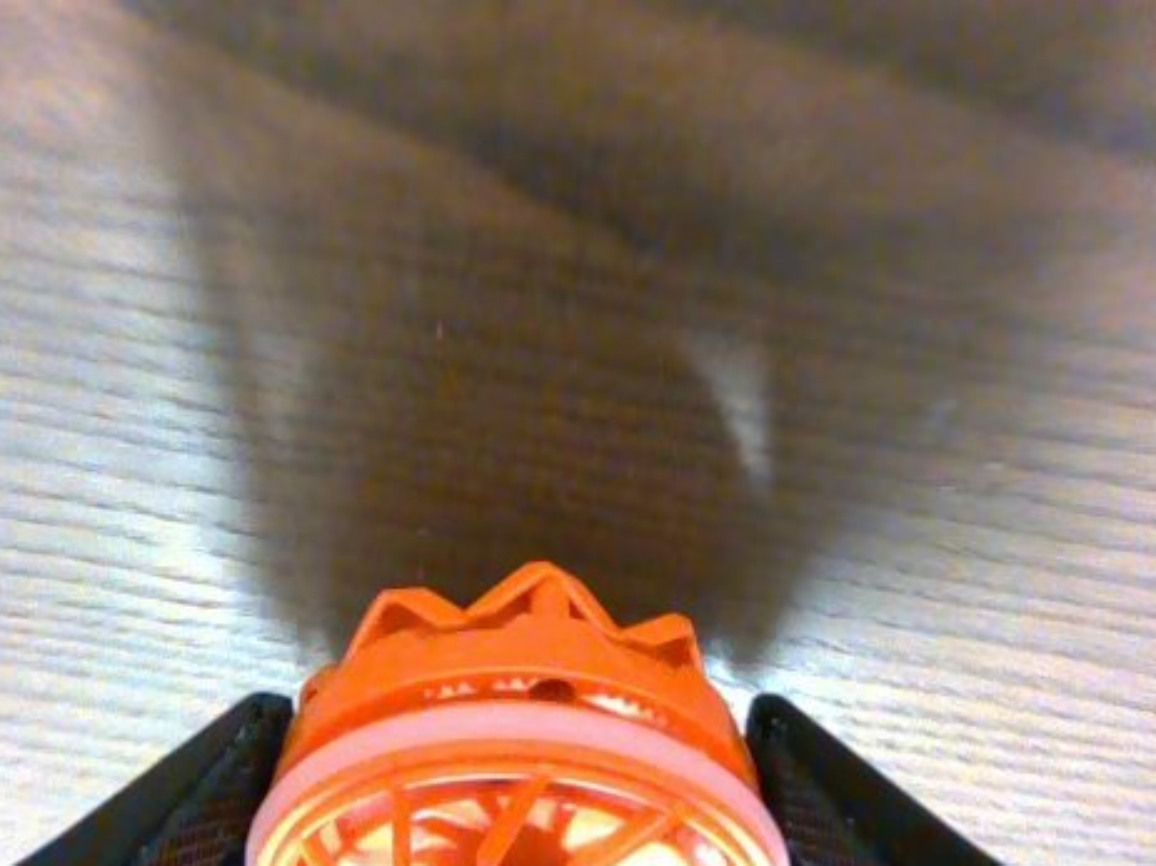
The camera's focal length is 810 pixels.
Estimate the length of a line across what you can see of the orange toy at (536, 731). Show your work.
Real size: about 4.3 cm
Edge pixels: (290, 731), (735, 731)
Size in pixels = 735 - 290 = 445 px
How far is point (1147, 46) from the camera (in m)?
0.07
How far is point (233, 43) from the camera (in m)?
0.07
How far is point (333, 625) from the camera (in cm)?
10.1
